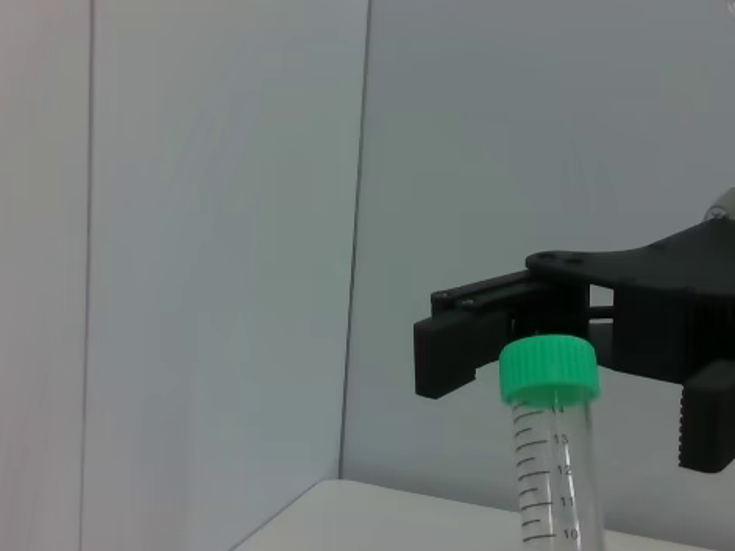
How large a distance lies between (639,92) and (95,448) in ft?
1.69

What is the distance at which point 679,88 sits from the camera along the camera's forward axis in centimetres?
77.7

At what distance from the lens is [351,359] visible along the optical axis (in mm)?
890

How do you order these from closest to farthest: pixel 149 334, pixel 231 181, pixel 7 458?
pixel 7 458
pixel 149 334
pixel 231 181

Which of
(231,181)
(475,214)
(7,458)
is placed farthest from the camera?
(475,214)

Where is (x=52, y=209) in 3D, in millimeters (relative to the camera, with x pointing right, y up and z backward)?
(-156, 32, -471)

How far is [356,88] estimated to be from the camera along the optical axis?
83.3cm

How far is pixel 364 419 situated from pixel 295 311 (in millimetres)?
175

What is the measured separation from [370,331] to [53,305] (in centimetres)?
43.3

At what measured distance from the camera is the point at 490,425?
0.86 metres

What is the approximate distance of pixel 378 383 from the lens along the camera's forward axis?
88.4cm

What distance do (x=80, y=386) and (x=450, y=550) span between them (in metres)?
0.35

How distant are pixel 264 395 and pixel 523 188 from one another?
28.8 cm

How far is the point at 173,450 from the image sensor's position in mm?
609

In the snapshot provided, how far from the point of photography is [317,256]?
0.79 metres

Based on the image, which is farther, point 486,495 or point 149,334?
point 486,495

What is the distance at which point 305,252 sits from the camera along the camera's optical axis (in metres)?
0.77

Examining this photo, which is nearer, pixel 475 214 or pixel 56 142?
pixel 56 142

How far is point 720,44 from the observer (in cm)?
76.5

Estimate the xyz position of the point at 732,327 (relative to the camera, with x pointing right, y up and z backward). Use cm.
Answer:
(9.2, -1.3, -24.4)

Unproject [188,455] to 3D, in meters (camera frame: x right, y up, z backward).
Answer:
(-0.119, -0.119, -0.627)

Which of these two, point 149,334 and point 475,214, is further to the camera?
point 475,214

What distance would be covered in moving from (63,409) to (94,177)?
0.405 feet
